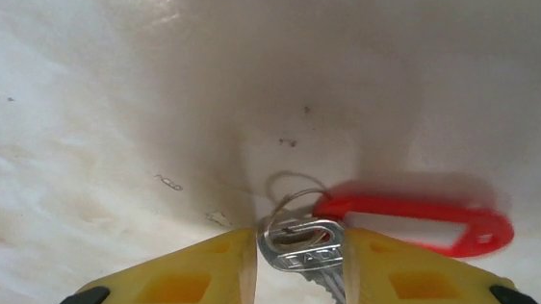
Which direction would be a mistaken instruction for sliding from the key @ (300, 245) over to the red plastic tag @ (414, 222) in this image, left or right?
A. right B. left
B.
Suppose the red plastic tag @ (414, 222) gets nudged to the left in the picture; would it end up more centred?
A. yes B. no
A.
